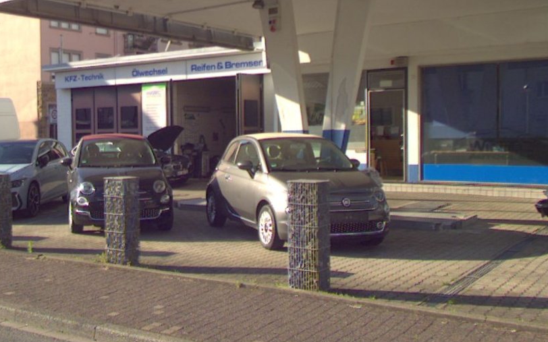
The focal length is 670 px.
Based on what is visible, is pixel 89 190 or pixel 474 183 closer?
pixel 89 190

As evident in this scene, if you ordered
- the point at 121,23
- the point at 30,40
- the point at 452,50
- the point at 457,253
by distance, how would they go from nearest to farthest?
the point at 457,253
the point at 121,23
the point at 452,50
the point at 30,40

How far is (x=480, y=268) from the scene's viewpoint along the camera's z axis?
25.7ft

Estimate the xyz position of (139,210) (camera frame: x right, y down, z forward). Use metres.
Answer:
(-1.56, 0.46, 7.73)

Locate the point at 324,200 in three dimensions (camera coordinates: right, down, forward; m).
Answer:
(0.43, 0.26, 6.38)

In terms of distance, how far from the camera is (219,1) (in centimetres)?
1288

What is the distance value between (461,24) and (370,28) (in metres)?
4.97

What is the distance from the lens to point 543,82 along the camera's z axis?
16.4 meters

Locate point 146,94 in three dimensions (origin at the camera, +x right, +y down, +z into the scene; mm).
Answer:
(-4257, -2496, 22113)

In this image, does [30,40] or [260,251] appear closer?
[260,251]

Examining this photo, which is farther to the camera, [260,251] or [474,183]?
[474,183]

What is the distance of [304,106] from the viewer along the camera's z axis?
12.6 metres

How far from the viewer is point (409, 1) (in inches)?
548

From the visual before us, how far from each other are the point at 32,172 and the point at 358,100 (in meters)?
6.02

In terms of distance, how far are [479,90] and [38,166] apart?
34.0ft

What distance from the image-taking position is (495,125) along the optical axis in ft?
55.3

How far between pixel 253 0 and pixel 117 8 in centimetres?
260

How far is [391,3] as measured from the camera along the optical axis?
1397 centimetres

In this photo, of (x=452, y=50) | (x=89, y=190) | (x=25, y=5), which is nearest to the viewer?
(x=89, y=190)

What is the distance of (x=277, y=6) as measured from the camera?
491 inches

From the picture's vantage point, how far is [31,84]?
39.1 m

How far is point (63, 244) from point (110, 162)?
11.1 feet

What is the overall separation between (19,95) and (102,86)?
770 inches
